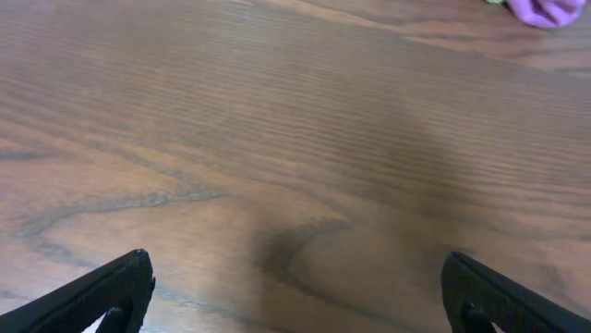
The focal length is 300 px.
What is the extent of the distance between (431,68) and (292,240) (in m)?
0.188

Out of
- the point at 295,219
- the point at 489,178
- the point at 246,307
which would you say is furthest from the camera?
the point at 489,178

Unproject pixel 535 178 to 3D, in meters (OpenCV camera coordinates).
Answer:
(0.175, 0.010, 0.214)

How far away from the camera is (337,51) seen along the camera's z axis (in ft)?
0.825

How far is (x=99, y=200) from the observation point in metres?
0.179

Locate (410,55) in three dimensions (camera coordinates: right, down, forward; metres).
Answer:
(0.102, -0.095, 0.258)

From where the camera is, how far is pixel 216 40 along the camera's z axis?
244 mm

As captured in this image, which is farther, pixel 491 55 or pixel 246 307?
pixel 491 55

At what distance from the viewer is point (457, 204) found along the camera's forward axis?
199 mm

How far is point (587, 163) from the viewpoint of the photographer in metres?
0.224

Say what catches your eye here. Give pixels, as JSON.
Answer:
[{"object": "purple cloth", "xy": [545, 9]}]

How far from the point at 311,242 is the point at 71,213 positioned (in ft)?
0.466

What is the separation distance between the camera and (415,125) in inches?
8.87

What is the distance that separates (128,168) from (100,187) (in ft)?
0.063

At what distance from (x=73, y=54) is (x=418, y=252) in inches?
11.15

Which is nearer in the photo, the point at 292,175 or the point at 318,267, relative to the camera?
the point at 318,267

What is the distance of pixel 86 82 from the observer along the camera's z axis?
215mm

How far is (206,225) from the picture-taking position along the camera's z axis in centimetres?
17.8
